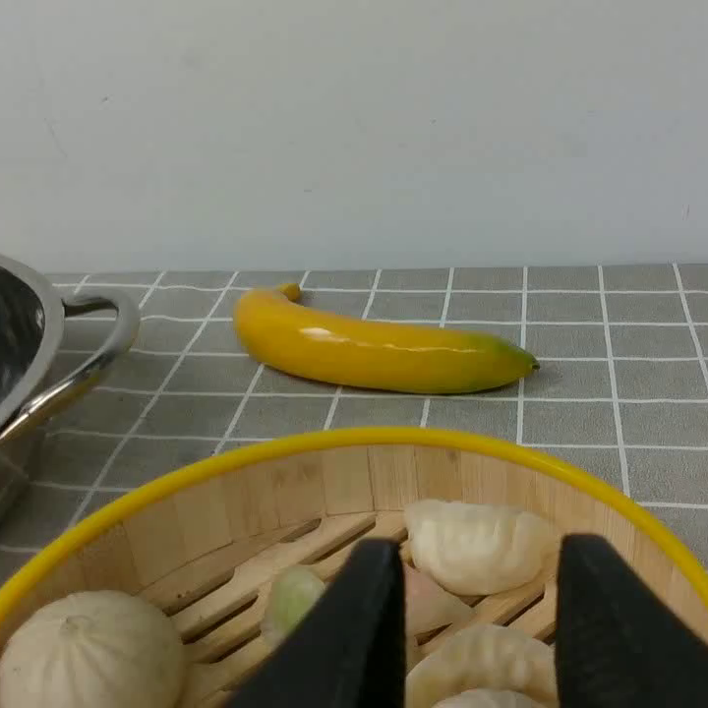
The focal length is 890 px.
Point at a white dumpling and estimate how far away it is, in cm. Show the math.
Location: (480, 544)
Edge pixels: (409, 543), (545, 555)
Size in the image = sqrt((545 - 409)^2 + (555 - 543)^2) = 137 px
Real size ≈ 4.8 cm
Distance from the camera = focal length * real size / size in the image = 890 * 4.8 / 137 = 31.2 cm
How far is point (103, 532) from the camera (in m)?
0.293
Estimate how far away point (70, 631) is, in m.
0.249
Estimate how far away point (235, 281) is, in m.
0.553
